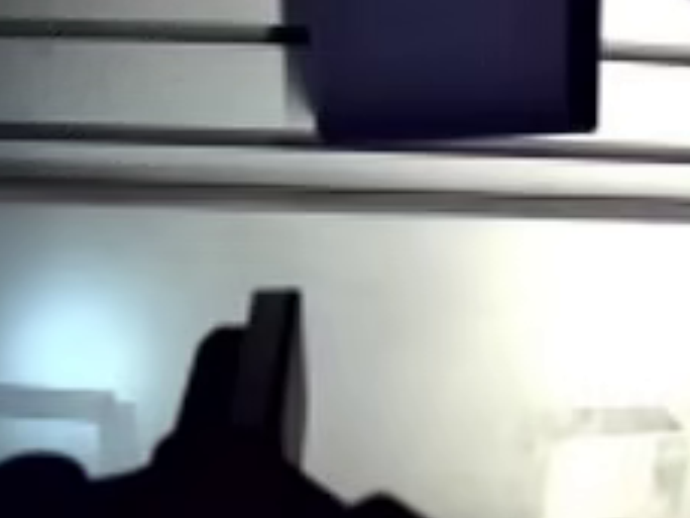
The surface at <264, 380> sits 13.9 centimetres from the camera.
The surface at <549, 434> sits 60.5 centimetres from the camera.
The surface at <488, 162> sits 54.7 centimetres from the camera.
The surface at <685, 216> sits 55.6 centimetres from the camera.
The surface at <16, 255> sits 54.3 centimetres from the camera.
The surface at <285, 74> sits 52.1 centimetres from the camera.
